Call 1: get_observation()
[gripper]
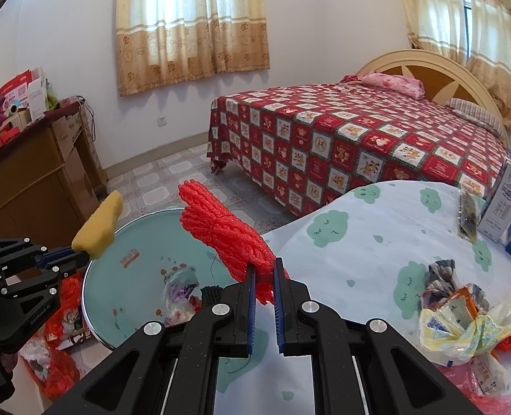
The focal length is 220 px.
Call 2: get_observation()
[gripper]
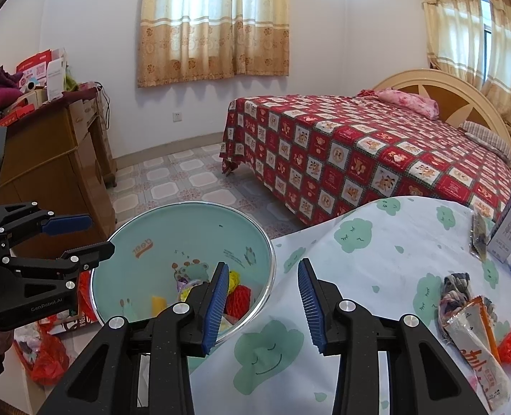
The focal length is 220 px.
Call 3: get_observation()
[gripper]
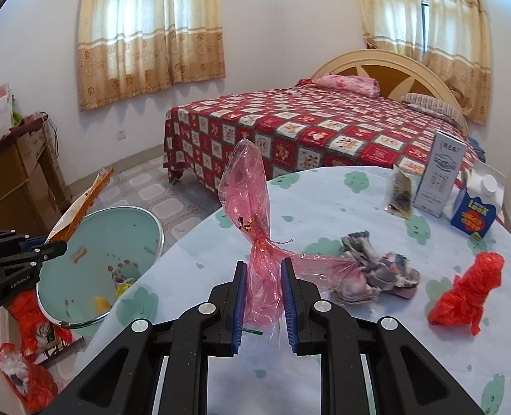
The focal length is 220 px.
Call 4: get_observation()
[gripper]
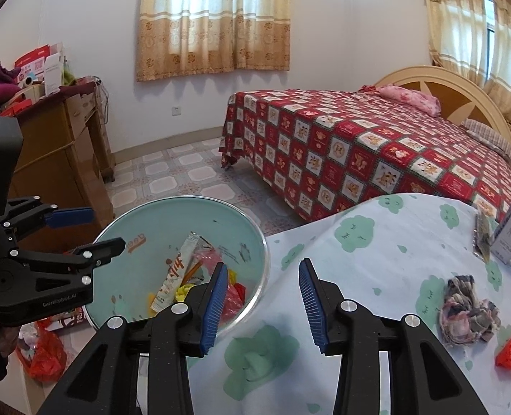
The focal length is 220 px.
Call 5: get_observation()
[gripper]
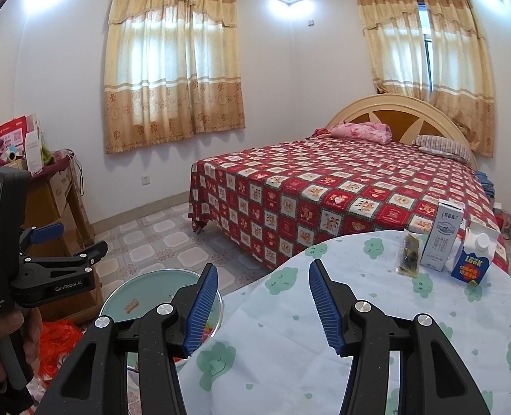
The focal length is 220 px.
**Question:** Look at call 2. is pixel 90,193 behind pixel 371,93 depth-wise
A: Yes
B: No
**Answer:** B

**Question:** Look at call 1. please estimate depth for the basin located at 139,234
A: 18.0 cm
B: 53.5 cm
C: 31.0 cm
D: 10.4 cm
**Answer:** C

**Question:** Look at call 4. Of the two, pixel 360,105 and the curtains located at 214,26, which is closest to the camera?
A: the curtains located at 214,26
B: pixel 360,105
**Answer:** B

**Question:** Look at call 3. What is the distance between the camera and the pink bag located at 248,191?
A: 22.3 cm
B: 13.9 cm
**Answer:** B

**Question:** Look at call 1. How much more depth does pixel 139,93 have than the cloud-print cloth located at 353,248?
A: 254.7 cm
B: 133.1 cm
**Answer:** B

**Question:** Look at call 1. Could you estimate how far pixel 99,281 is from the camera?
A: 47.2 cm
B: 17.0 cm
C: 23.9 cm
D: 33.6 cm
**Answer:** C

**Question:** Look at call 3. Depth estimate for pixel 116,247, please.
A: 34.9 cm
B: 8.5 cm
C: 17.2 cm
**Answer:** A

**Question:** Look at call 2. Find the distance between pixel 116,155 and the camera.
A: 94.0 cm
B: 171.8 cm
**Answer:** B

